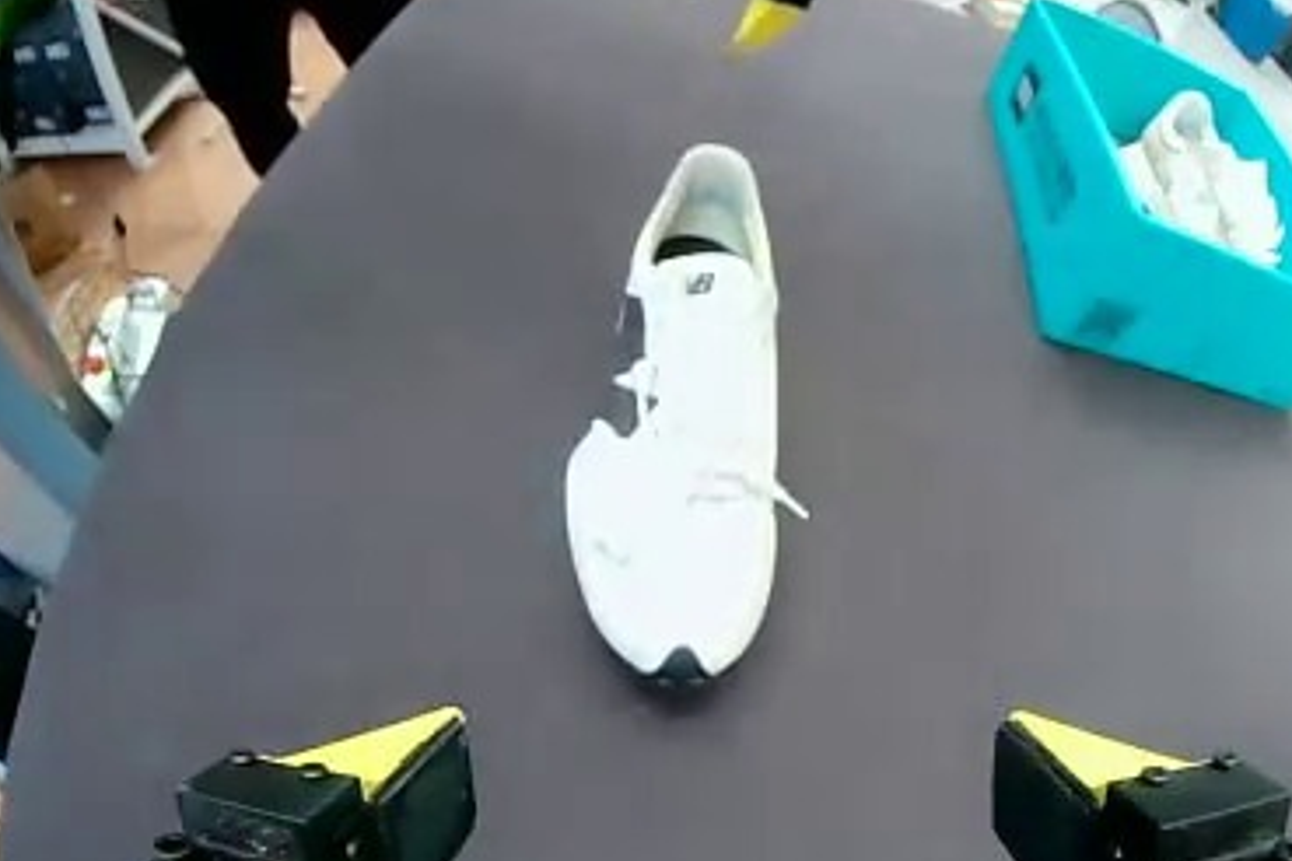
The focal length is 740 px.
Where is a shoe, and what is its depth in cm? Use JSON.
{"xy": [674, 491], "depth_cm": 33.9}
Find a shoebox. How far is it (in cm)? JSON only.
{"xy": [1132, 288], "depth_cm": 47.1}
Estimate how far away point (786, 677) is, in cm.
37.6
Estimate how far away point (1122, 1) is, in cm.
128.5
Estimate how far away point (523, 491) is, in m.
0.402
